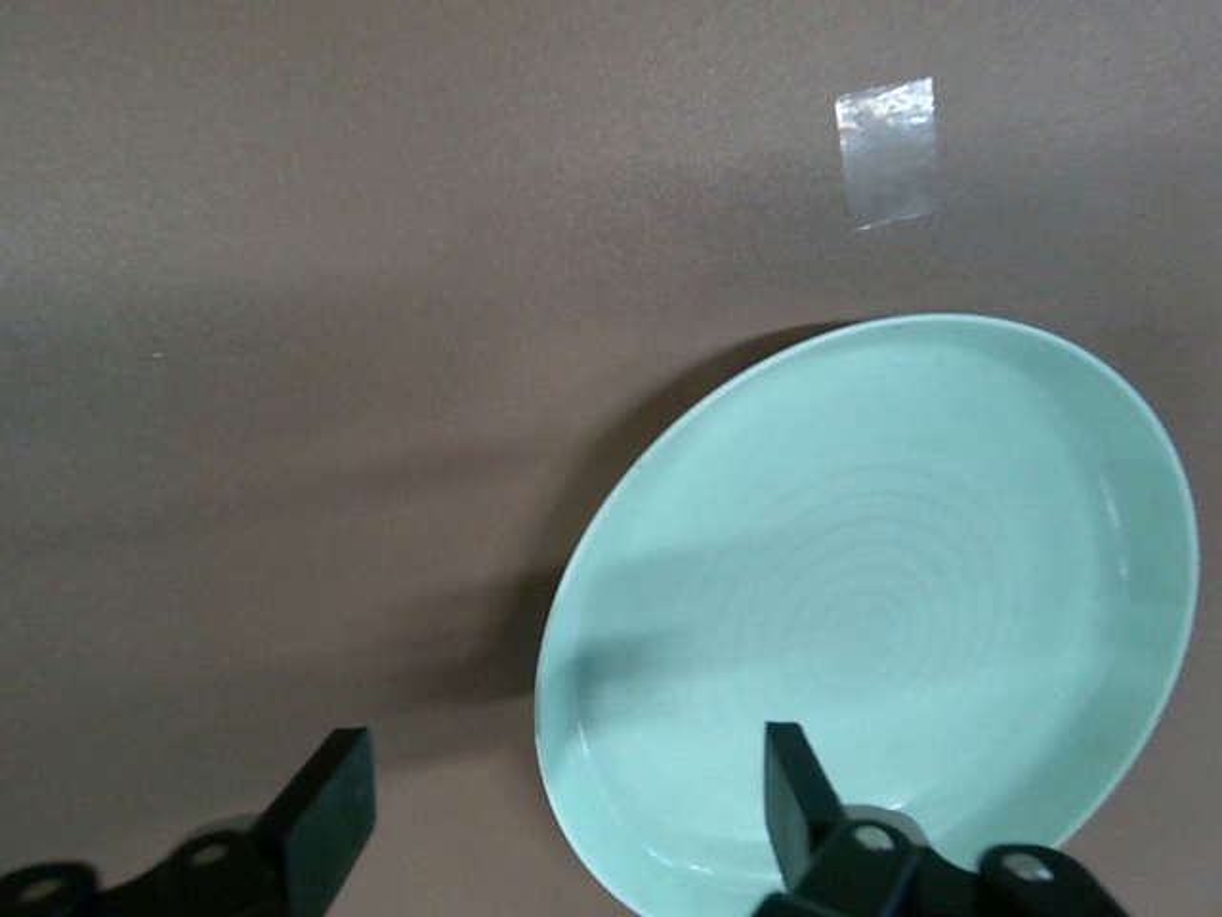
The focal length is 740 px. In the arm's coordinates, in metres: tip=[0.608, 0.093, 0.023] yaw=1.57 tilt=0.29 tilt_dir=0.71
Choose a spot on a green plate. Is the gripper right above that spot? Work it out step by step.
Green plate: pixel (909, 543)
Spot straight below the gripper: (560, 698)
Error right in the image ≈ 0.098 m
Error up in the image ≈ 0.026 m
Image right, in the arm's axes = (cos(yaw), sin(yaw)) = (cos(1.57), sin(1.57)) = (0.001, 1.000)
Image up, in the arm's axes = (-sin(yaw), cos(yaw)) = (-1.000, 0.001)
Move = error right · image right + error up · image up = 0.098 · (0.001, 1.000) + 0.026 · (-1.000, 0.001) = (-0.026, 0.098) m
New position = tip + move = (0.608, 0.093) + (-0.026, 0.098) = (0.582, 0.191) m
Length of the move = √((-0.026)² + 0.098²) = 0.101 m
Lined up (within 0.02 m)? 0.101 ≥ 0.02, so no
